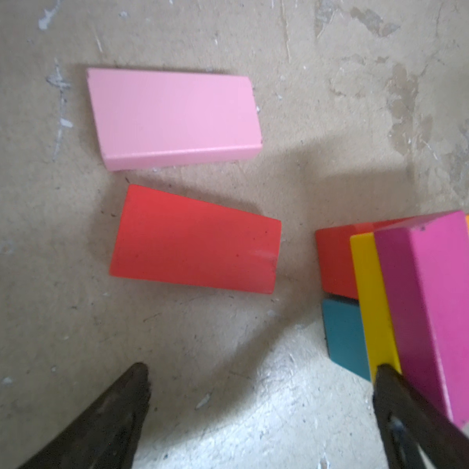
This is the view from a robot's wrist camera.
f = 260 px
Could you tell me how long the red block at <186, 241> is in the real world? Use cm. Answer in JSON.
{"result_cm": 6}

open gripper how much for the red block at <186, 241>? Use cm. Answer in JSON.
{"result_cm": 3}

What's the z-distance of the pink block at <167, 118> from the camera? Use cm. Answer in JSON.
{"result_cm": 10}

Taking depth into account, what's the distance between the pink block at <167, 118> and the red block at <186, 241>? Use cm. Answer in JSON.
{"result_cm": 4}

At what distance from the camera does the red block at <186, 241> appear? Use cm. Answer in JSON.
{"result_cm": 10}

